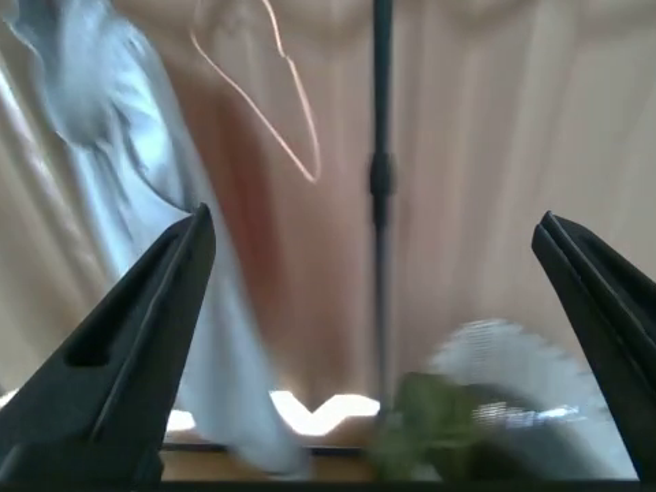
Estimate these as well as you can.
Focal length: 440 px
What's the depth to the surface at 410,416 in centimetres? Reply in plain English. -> As far as I can tell, the surface at 410,416 is 56.7 centimeters from the camera.
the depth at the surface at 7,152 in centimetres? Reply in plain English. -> The distance from the camera to the surface at 7,152 is 66.1 centimeters.
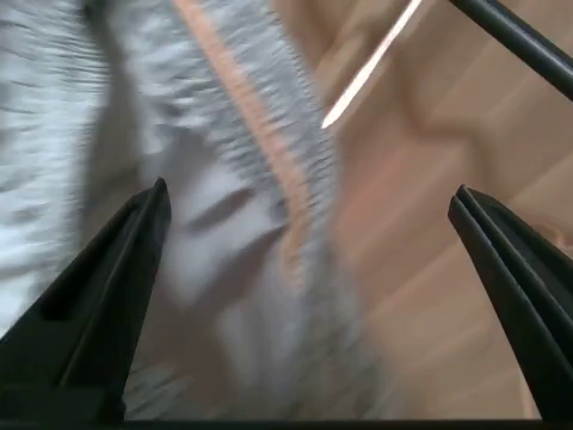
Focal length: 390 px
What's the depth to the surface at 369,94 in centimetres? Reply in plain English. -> As far as I can tell, the surface at 369,94 is 56.8 centimeters from the camera.
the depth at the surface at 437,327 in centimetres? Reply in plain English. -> The distance from the camera to the surface at 437,327 is 61.8 centimeters.
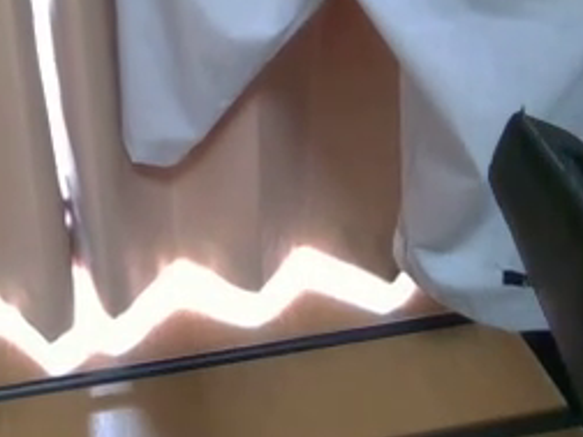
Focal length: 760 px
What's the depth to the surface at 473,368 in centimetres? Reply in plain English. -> As far as I can tell, the surface at 473,368 is 99.4 centimeters from the camera.
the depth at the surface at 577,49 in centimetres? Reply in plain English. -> The distance from the camera to the surface at 577,49 is 50.7 centimeters.
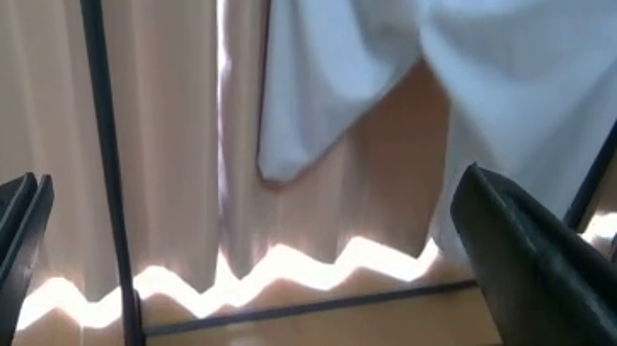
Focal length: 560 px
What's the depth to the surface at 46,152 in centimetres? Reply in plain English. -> As far as I can tell, the surface at 46,152 is 83.7 centimeters from the camera.
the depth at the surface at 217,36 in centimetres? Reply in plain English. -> The distance from the camera to the surface at 217,36 is 79.0 centimeters.
